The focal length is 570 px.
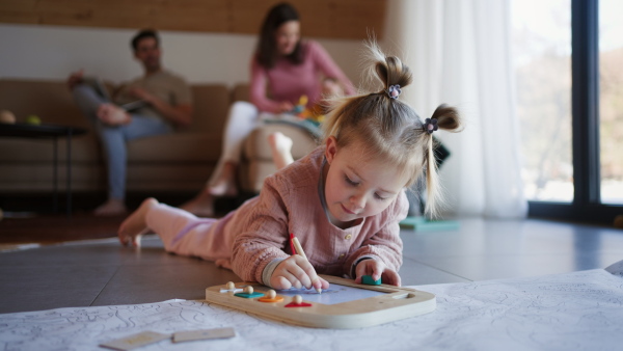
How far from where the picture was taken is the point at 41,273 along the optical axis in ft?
4.10

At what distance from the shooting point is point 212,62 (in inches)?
162

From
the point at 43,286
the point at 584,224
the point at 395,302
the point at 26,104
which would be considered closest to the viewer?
the point at 395,302

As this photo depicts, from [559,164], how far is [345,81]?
1145 mm

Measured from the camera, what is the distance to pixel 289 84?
9.96ft

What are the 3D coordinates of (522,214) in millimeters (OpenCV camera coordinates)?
(1022, 188, 2766)

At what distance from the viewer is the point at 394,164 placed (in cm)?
95

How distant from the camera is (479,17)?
111 inches

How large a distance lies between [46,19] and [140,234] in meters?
2.72

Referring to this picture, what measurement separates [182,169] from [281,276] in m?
2.64

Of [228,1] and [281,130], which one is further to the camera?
[228,1]

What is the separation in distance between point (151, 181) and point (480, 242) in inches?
86.2

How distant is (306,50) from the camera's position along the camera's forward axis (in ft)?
9.96

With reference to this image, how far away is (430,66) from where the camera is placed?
319 cm

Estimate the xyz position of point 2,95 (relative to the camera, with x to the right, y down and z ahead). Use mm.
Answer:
(-1923, -501, 3561)

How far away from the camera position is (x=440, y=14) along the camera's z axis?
3176 millimetres

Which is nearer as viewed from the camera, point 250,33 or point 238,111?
point 238,111

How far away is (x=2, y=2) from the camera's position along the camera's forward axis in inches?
147

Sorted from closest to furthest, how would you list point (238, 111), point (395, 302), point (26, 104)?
1. point (395, 302)
2. point (238, 111)
3. point (26, 104)

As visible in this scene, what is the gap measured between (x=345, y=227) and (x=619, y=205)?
1.80m

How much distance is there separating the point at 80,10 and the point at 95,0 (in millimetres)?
122

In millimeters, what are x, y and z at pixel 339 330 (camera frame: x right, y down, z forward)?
(35, 198, 729)
